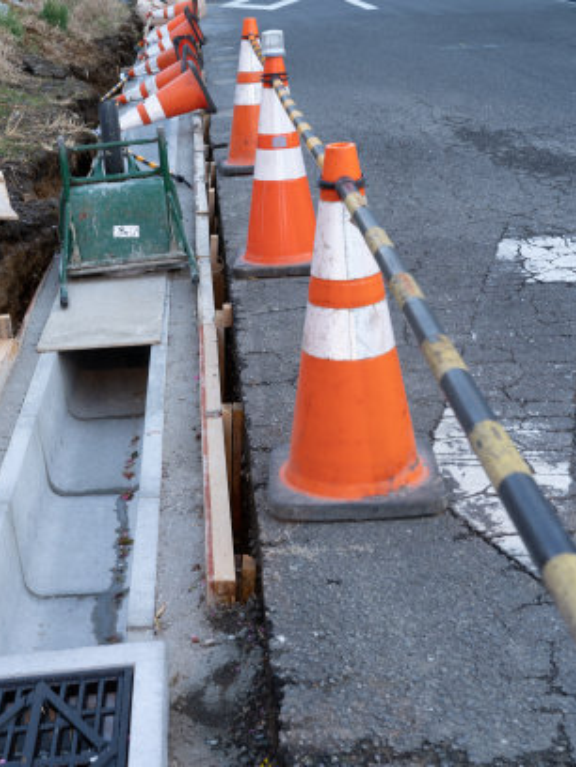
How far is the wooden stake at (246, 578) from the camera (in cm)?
348.4
